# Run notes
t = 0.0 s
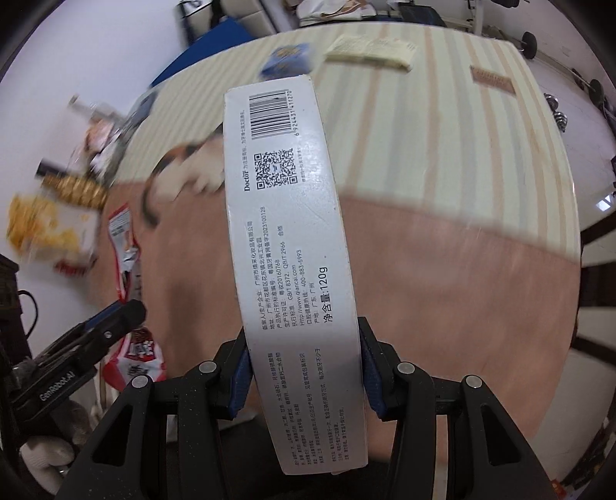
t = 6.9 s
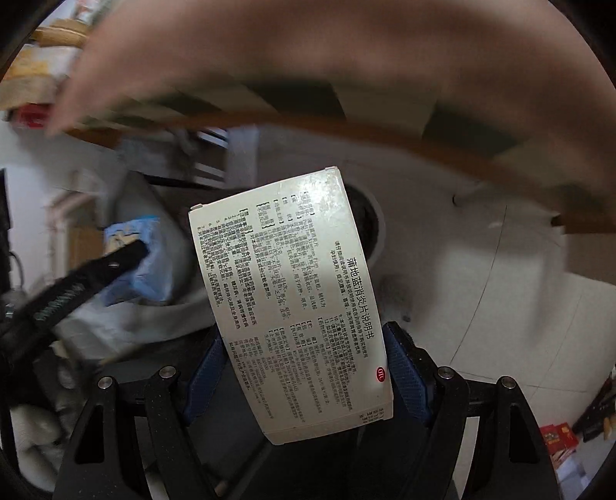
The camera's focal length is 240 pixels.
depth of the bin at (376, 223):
0.527 meters
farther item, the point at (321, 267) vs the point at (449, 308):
the point at (449, 308)
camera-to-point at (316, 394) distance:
0.105 meters
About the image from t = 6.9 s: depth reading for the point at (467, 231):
0.663 meters
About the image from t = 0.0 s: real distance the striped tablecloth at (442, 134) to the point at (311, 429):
0.313 meters
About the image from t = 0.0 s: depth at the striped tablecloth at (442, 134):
0.224 meters
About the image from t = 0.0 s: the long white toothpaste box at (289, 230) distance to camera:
0.090 meters
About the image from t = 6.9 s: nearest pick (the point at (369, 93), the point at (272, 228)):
the point at (272, 228)
